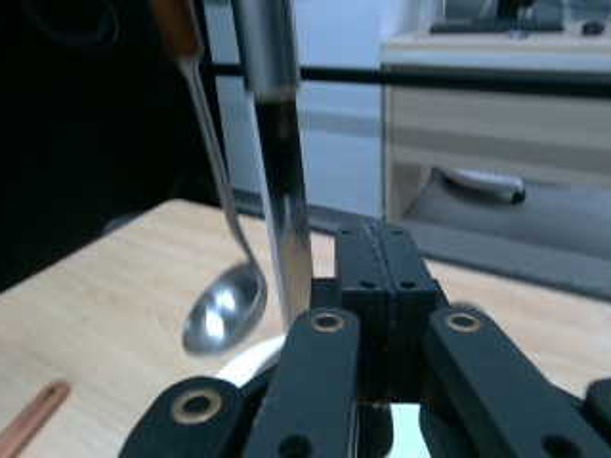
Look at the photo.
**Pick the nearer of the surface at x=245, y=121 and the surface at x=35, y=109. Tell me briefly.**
The surface at x=35, y=109 is the nearer one.

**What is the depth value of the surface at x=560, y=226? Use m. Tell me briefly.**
Maybe 1.61 metres.

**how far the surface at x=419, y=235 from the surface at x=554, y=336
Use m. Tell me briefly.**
1.28 metres

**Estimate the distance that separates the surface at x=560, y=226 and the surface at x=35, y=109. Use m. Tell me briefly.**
Estimated: 1.93 metres.

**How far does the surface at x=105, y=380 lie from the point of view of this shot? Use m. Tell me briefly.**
0.43 metres.

